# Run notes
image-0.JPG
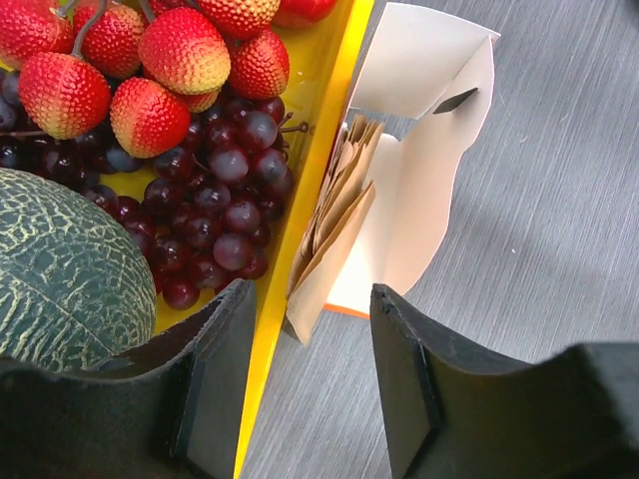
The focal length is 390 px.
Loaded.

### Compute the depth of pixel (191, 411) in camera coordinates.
Roughly 7.3cm.

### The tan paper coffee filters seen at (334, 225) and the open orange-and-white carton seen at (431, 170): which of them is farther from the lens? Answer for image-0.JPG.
The open orange-and-white carton.

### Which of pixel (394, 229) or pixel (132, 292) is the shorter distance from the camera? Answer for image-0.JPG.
Pixel (132, 292).

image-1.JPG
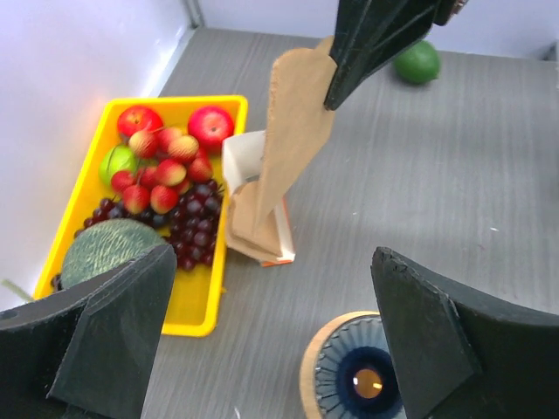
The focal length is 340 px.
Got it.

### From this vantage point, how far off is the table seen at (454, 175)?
Roughly 52.4cm.

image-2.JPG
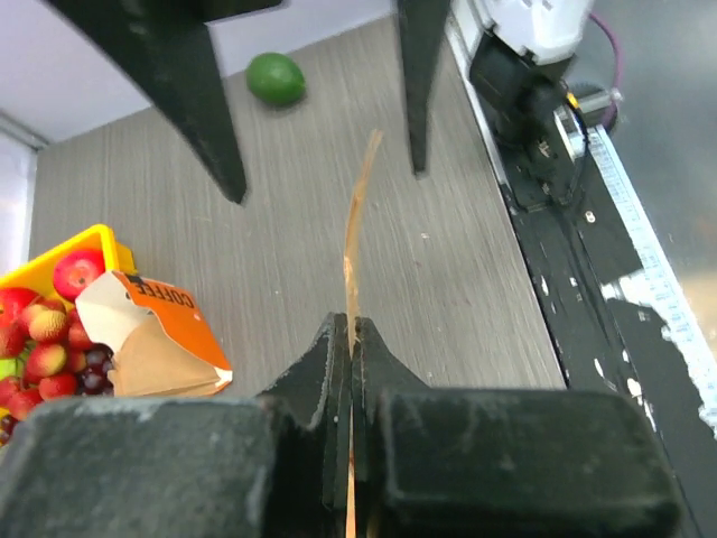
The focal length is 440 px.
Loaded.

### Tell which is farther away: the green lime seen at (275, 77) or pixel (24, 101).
Pixel (24, 101).

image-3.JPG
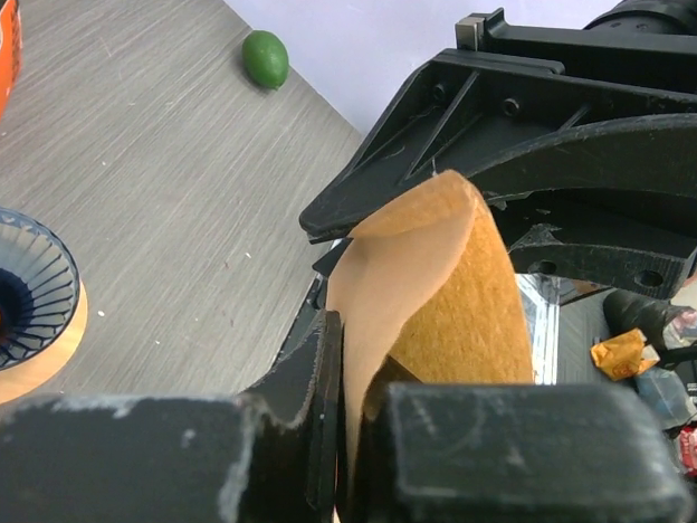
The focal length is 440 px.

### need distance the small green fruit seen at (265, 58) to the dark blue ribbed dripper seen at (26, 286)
Roughly 48.5cm.

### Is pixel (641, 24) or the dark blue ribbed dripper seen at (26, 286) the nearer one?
Pixel (641, 24).

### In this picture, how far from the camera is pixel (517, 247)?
Roughly 15.3cm.

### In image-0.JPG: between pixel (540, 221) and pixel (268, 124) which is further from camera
Pixel (540, 221).

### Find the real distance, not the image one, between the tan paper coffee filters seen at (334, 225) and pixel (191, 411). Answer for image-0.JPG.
Roughly 11.4cm.

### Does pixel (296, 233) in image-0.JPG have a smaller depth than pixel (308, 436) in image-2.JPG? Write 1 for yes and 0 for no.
0

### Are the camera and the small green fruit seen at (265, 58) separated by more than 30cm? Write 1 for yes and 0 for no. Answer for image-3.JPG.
1

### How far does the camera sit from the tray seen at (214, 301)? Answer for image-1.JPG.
Roughly 41.3cm.

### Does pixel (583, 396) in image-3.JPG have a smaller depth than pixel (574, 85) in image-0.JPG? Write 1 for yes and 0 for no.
1

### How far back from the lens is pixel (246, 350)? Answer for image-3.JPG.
Roughly 52.4cm.

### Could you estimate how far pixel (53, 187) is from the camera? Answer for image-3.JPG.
Roughly 45.3cm.

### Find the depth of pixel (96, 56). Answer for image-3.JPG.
Roughly 53.3cm.

